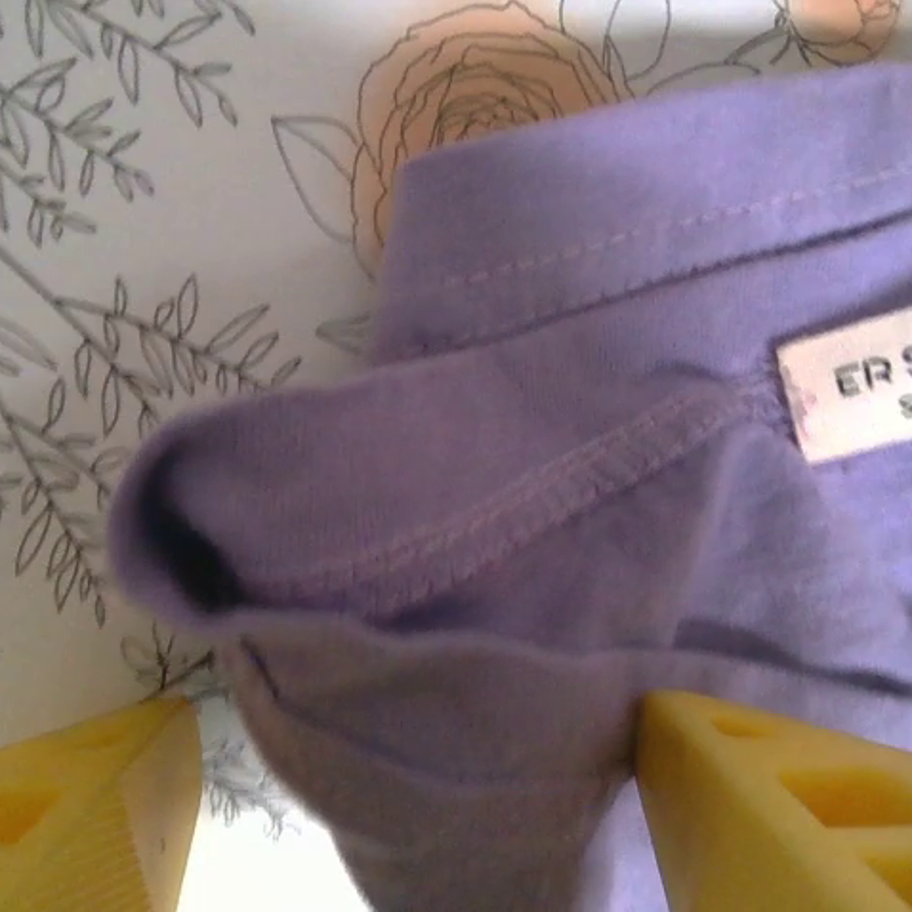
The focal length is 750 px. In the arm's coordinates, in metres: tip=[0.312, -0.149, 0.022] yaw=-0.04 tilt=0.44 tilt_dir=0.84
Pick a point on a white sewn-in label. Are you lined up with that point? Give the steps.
White sewn-in label: at (907, 388)
Spot straight below the gripper: (421, 727)
Gap right in the picture: about 0.064 m
Gap up in the picture: about 0.042 m
Picture right, in the arm's axes = (cos(yaw), sin(yaw)) = (cos(-0.04), sin(-0.04)) = (0.999, -0.040)
Picture up, in the arm's axes = (-sin(yaw), cos(yaw)) = (0.040, 0.999)
Move = gap right * picture right + gap up * picture up = 0.064 * (0.999, -0.040) + 0.042 * (0.040, 0.999) = (0.066, 0.039) m
New position = tip + move = (0.312, -0.149) + (0.066, 0.039) = (0.378, -0.110) m
Distance to move = sqrt(0.066^2 + 0.039^2) = 0.077 m
Lined up (within 0.02 m)? 0.077 >= 0.02, so no
